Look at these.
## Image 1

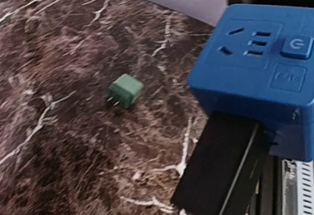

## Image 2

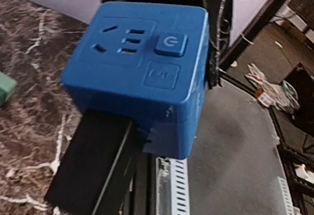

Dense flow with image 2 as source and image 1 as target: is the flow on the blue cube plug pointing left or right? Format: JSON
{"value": "right"}
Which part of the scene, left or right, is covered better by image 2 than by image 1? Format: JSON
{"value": "right"}
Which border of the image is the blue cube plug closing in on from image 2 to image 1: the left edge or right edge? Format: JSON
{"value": "right edge"}
